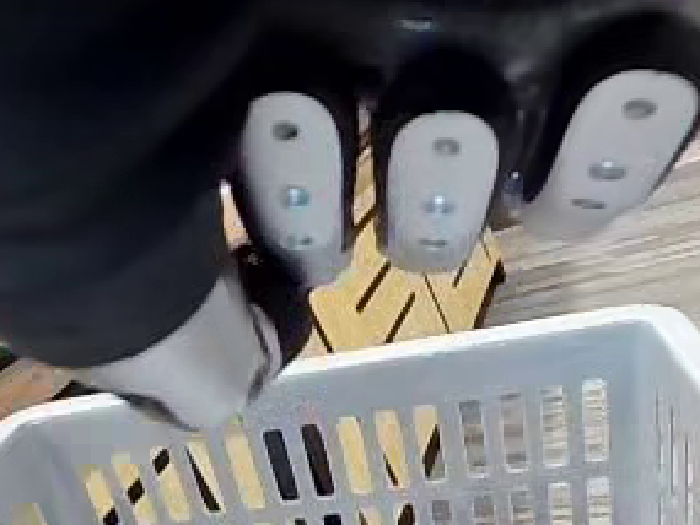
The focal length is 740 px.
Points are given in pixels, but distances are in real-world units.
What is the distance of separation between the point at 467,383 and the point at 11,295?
236mm

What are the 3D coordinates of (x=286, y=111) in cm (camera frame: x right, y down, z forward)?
(-0.7, -1.5, 7.5)

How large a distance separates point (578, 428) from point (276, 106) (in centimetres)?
24.6

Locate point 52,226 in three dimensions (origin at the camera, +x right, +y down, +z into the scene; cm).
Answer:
(-2.6, -0.3, 6.3)

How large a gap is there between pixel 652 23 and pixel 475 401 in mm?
234

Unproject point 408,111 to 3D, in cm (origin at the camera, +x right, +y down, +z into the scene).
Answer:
(0.6, -1.5, 7.6)

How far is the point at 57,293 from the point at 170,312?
0.52 inches

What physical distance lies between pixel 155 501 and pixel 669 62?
28.5 centimetres

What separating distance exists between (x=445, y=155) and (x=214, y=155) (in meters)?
0.024

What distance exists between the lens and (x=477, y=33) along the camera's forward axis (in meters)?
0.075

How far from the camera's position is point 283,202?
0.088 meters

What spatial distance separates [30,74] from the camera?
53 mm

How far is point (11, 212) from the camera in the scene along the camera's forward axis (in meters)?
0.060

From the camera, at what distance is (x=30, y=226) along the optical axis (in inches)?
2.43

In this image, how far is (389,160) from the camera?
0.267 ft

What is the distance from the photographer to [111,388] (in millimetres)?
88

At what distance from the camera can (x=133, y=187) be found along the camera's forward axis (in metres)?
0.065

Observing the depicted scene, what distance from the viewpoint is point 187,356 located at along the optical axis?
8.7cm
